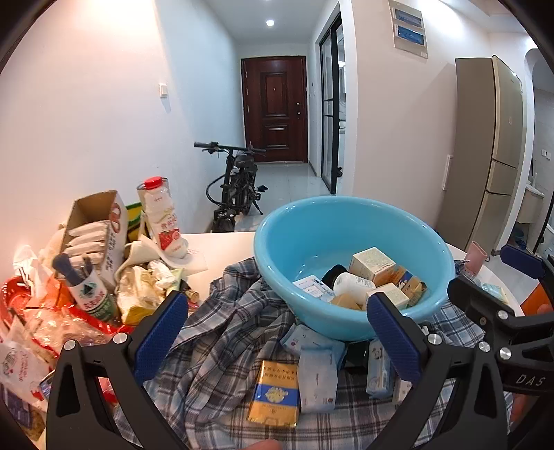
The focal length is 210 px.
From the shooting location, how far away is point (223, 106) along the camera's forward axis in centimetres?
224.8

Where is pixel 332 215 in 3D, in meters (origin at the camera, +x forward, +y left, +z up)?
(0.412, -0.113, 0.032)

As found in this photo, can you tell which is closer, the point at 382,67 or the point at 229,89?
the point at 382,67

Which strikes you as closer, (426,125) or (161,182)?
(161,182)

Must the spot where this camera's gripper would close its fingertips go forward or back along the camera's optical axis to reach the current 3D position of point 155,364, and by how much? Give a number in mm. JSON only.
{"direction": "back", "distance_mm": 67}

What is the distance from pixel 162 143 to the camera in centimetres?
108.4

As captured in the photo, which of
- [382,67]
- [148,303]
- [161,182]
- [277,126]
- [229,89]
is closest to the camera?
[148,303]

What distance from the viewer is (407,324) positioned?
72 millimetres

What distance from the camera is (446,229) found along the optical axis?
1479 mm

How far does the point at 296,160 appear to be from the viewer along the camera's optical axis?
13.099 feet

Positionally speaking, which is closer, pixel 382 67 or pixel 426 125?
pixel 382 67

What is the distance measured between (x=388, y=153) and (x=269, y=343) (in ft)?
5.202

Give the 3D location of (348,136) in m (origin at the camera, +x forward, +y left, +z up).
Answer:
(1.498, -0.578, 0.750)

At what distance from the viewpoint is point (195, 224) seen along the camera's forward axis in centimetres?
164.6

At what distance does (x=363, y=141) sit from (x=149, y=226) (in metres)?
1.444

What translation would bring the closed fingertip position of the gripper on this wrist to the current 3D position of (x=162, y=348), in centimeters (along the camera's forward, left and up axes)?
(-5.9, 4.9, -1.6)

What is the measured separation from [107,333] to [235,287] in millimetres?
236

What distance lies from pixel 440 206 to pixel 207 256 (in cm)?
204.3

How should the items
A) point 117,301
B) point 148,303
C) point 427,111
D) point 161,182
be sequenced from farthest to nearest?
point 427,111, point 161,182, point 117,301, point 148,303

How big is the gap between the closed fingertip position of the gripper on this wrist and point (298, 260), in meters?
0.266

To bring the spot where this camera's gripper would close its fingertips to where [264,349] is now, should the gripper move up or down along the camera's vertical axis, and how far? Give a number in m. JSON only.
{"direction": "down", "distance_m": 0.123}

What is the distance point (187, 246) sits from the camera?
1.651 feet

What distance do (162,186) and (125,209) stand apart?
14.7 cm

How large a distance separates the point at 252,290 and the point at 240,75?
3930 mm

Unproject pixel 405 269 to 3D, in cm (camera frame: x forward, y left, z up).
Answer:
(30.5, -21.7, -6.3)

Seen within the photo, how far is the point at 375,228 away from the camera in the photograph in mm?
391

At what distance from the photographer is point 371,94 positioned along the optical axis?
45.27 inches
